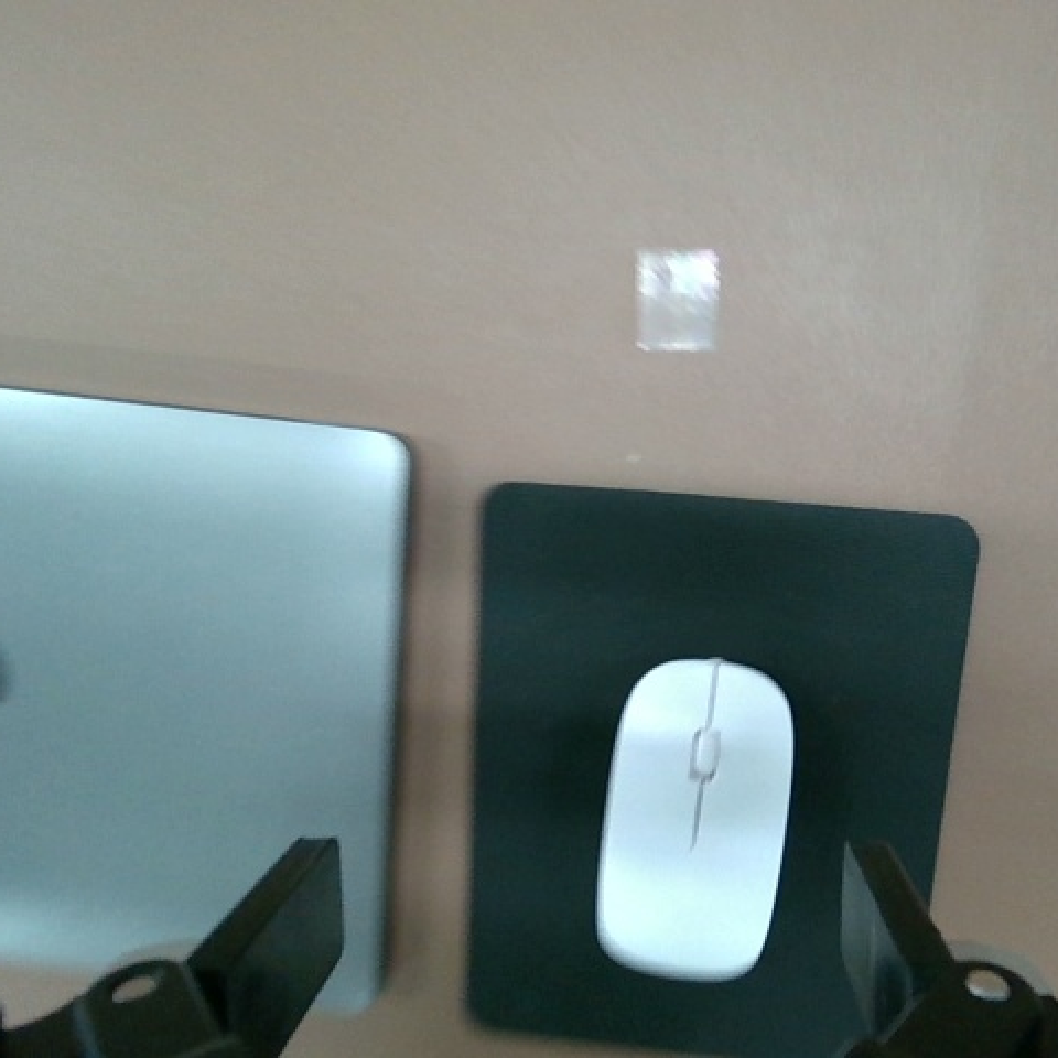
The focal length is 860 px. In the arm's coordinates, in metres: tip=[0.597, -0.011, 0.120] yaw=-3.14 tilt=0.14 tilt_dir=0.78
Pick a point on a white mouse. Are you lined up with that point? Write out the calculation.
White mouse: pixel (702, 754)
Where the gripper would land: (650, 666)
Error right in the image ≈ 0.017 m
Error up in the image ≈ -0.027 m
Image right, in the arm's axes = (cos(yaw), sin(yaw)) = (cos(-3.14), sin(-3.14)) = (-1.000, -0.002)
Image up, in the arm's axes = (-sin(yaw), cos(yaw)) = (0.002, -1.000)
Move = error right × image right + error up × image up = 0.017 × (-1.000, -0.002) + (-0.027) × (0.002, -1.000) = (-0.017, 0.027) m
New position = tip + move = (0.597, -0.011) + (-0.017, 0.027) = (0.580, 0.016) m
Distance to move = √((-0.017)² + 0.027²) = 0.032 m
Lined up (within 0.02 m)? 0.032 ≥ 0.02, so no
